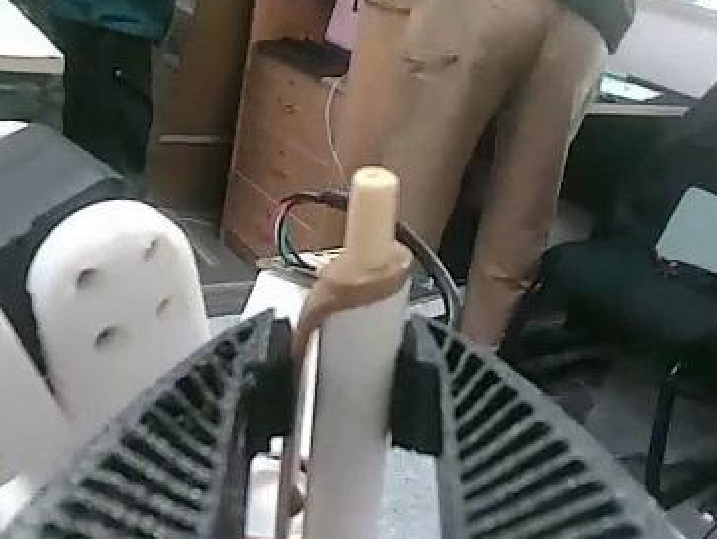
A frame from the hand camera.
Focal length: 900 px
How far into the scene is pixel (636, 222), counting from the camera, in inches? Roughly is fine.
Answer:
Looks like 67 inches.
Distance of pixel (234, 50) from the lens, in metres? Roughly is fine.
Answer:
Approximately 2.02 metres.
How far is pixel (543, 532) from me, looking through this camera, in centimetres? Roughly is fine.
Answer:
Close to 9 centimetres.
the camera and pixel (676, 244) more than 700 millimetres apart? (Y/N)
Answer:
Y
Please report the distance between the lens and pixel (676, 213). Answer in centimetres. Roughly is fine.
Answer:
About 158 centimetres from the camera.
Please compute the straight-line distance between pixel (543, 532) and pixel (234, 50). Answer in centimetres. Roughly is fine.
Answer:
Just about 202 centimetres.
